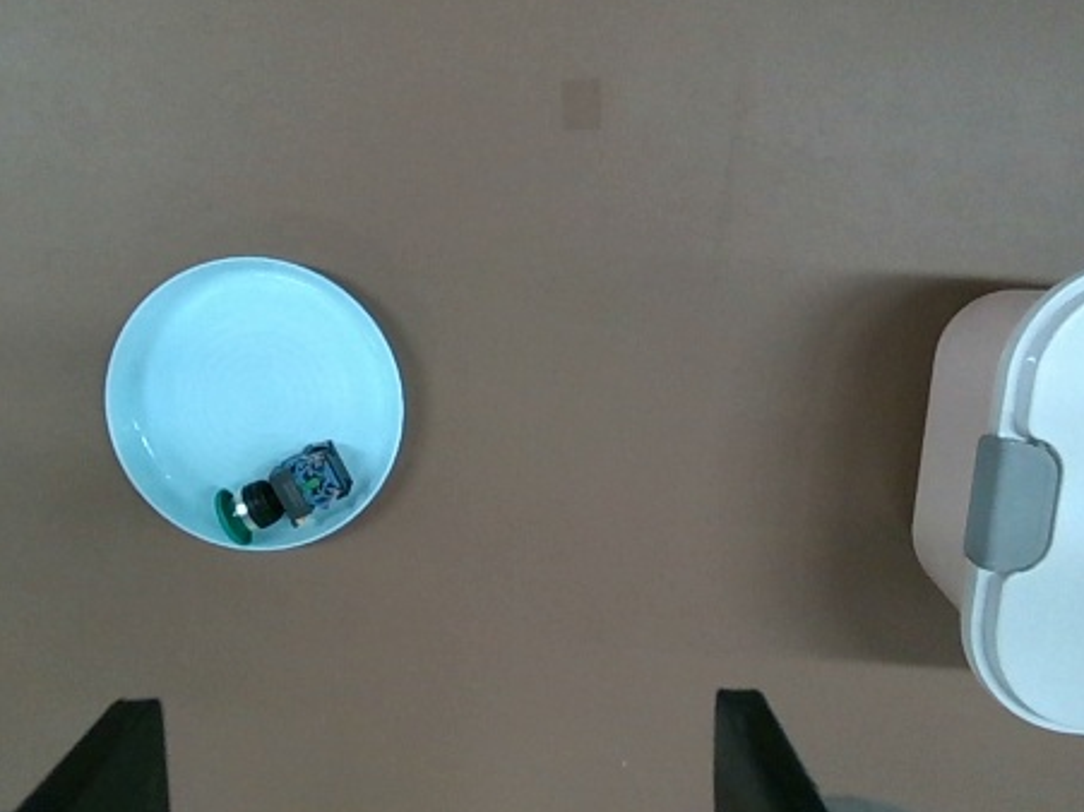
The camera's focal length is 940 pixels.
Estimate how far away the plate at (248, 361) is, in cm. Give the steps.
Real size ≈ 18.4 cm
Edges: (106, 403), (402, 403)
Size in the image = 402 − 106 = 296 px
Depth = focal length × real size / size in the image = 940 × 18.4 / 296 = 58.4 cm
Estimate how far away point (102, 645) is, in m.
0.615
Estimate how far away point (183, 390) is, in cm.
58.9
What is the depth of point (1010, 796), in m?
0.623
